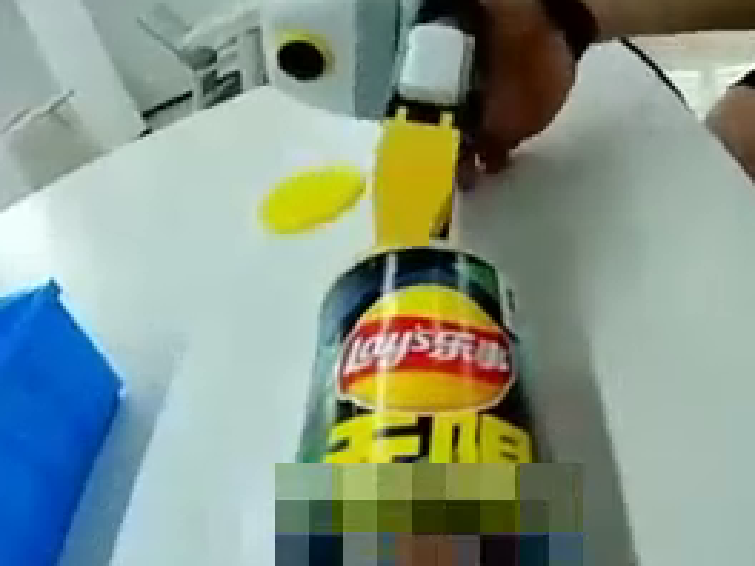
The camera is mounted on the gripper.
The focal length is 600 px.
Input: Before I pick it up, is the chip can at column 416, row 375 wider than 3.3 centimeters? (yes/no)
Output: Yes
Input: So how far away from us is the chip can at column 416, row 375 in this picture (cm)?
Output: It's roughly 13.1 centimeters from the lens.
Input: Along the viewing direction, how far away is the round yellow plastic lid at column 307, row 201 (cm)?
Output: Its depth is about 37.5 centimeters.
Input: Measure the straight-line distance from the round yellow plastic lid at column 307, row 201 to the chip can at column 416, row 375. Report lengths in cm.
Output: Roughly 27.8 centimeters in a straight line.
